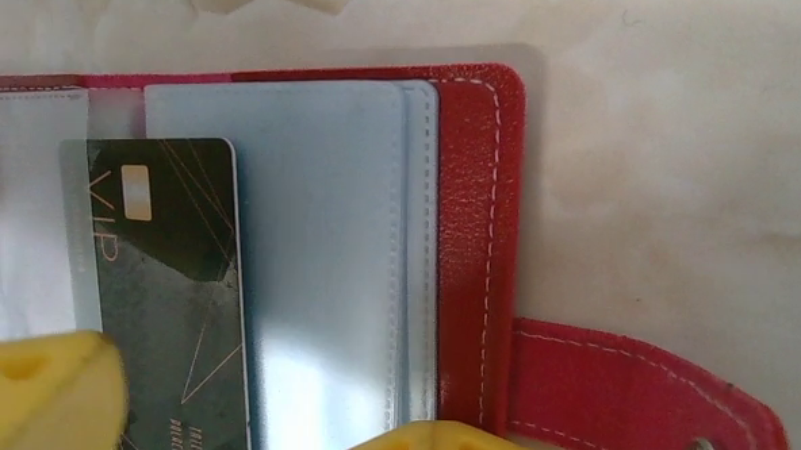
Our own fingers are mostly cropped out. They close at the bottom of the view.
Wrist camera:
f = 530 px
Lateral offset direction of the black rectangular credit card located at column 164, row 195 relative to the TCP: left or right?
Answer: It's left for the black rectangular credit card located at column 164, row 195.
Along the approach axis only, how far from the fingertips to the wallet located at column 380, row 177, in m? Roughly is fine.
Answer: 0.02 m or so.
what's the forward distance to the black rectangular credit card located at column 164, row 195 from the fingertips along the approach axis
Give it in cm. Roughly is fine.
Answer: Roughly 3 cm ahead of the tips.
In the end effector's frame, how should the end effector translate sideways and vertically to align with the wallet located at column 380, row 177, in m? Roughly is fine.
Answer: In the gripper frame, pointing the fingers straight at the wallet located at column 380, row 177 calls for a shift of 0.01 m left and 0.04 m up.
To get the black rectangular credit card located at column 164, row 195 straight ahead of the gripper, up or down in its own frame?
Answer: In the end effector's frame, the vertical direction toward the black rectangular credit card located at column 164, row 195 is up.
